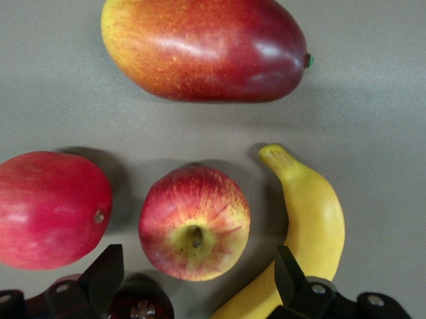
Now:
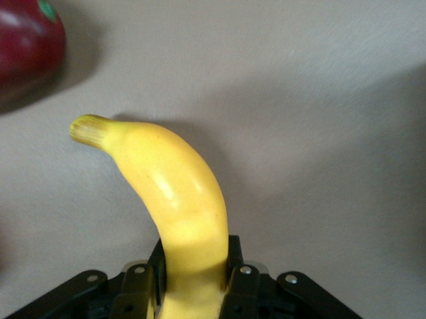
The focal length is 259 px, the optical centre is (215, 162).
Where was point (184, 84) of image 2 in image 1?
[343, 142]
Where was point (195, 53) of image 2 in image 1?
[363, 122]
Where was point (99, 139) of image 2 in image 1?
[284, 169]
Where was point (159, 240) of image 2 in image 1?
[285, 252]
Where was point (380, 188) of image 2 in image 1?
out of view
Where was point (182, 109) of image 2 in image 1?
[332, 159]
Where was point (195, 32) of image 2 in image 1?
[371, 107]
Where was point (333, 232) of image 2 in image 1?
[387, 281]
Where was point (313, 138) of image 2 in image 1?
[409, 214]
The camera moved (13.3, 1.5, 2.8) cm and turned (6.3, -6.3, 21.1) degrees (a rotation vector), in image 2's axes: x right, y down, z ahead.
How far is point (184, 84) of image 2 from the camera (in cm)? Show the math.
Same point in image 1: (343, 142)
Lens distortion: small
With the camera's turn undone = (343, 142) rotated by (-6.3, 6.3, -21.1) degrees = (366, 117)
Shift in x = 366 − 184 = 182 px
Pixels from centre = 366 − 215 = 151 px
Depth = (focal length × move right − pixels from centre × move ahead) ÷ shift = (259 × 13.3 − 151 × 2.8) ÷ 182 = (3444.7 − 422.8) ÷ 182 = 3021.9 ÷ 182 = 16.6 cm
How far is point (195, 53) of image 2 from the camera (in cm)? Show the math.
Same point in image 1: (363, 122)
Lens distortion: small
With the camera's turn undone = (363, 122) rotated by (-6.3, 6.3, -21.1) degrees = (378, 91)
Shift in x = 378 − 195 = 183 px
Pixels from centre = 378 − 215 = 163 px
Depth = (focal length × move right − pixels from centre × move ahead) ÷ shift = (259 × 13.3 − 163 × 2.8) ÷ 183 = (3444.7 − 456.4) ÷ 183 = 2988.3 ÷ 183 = 16.3 cm
